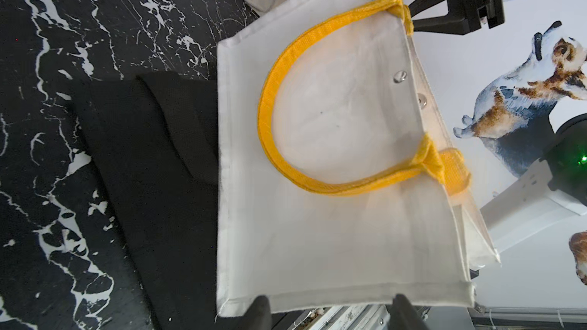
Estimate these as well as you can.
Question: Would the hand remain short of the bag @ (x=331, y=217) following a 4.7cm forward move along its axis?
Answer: Yes

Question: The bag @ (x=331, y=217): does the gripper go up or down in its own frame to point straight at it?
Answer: Down

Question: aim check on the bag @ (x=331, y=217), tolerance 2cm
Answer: No

